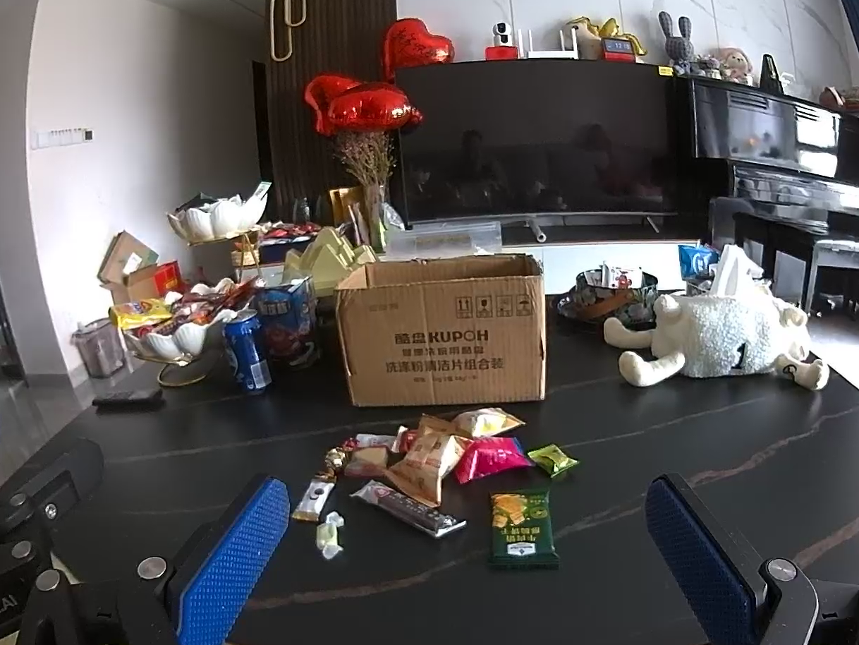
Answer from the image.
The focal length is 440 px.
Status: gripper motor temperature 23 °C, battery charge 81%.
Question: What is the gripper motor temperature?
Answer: The gripper motor temperature is 23 °C.

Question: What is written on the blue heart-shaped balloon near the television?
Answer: The heart-shaped balloon is red, not blue.

Question: Grasp planning: width of the box near [443, 332]?
Answer: 9.0 inches.

Question: In terms of distance to the camera, which is greater: the pale green candy near [329, 533] or the box near [443, 332]?
Answer: The box.

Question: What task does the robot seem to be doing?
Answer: It seems to be sorting or packing the small wrapped snacks, perhaps into the open cardboard box.

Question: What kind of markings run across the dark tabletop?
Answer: Thin, brownish vein-like lines run across it, like those in marble.

